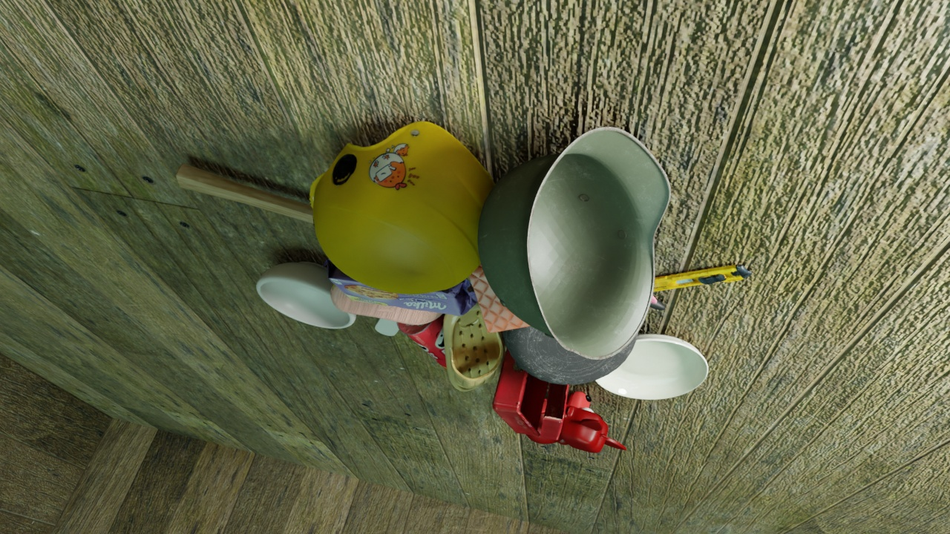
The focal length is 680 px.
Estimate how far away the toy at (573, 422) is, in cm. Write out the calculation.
Endpoints: (527, 435), (625, 449)
Real size ≈ 19.9 cm
Apparent size = √((625 - 527)² + (449 - 435)²) = 99 px
Depth = focal length · real size / apparent size = 680 · 19.9 / 99 = 136.7 cm
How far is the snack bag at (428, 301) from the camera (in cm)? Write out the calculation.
Endpoints: (329, 279), (477, 299)
Real size ≈ 20.8 cm
Apparent size = √((477 - 329)² + (299 - 279)²) = 149 px
Depth = focal length · real size / apparent size = 680 · 20.8 / 149 = 94.9 cm
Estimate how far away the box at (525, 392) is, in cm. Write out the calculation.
Endpoints: (506, 351), (558, 441)
Real size ≈ 17.9 cm
Apparent size = √((558 - 506)² + (441 - 351)²) = 104 px
Depth = focal length · real size / apparent size = 680 · 17.9 / 104 = 117.0 cm
